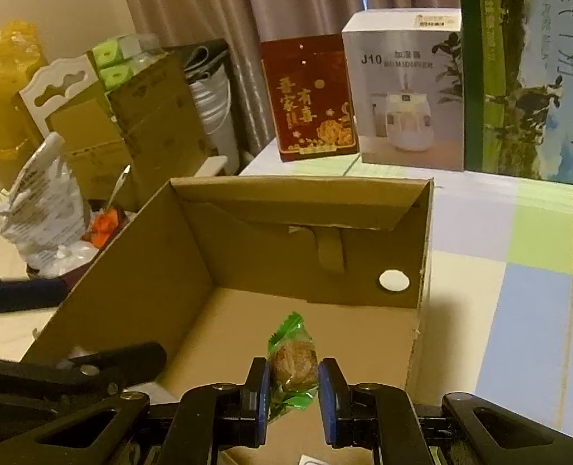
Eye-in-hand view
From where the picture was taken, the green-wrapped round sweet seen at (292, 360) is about 13.2 cm away.
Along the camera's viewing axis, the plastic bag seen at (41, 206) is 96.5 cm out.
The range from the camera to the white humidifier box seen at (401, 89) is 45.2 cm.
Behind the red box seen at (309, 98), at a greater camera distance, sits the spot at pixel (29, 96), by 58.8 cm.
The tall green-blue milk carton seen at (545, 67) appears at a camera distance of 35.4 cm.
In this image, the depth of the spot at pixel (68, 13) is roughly 144.6 cm.
